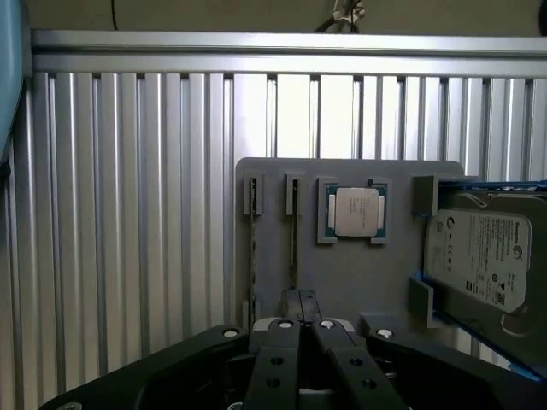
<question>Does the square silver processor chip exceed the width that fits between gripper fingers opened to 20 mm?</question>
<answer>Yes.</answer>
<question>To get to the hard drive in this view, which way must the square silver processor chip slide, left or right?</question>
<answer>Right.</answer>
